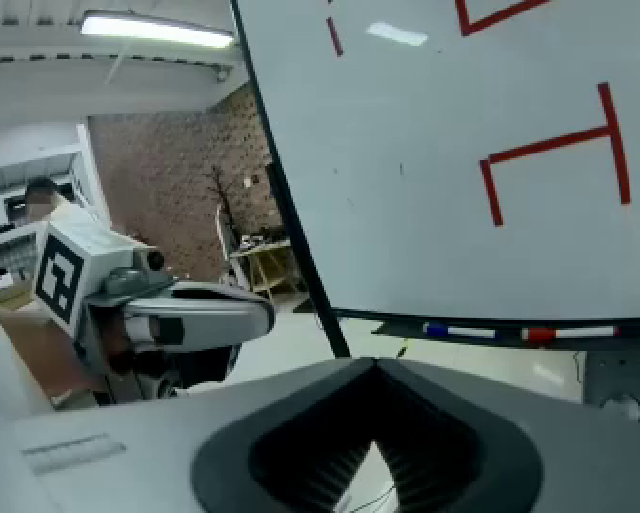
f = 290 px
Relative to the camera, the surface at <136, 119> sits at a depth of 13.1 feet.
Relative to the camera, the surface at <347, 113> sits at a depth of 1.2 feet.
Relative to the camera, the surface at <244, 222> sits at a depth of 11.7 feet.
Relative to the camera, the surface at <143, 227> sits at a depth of 15.3 feet.
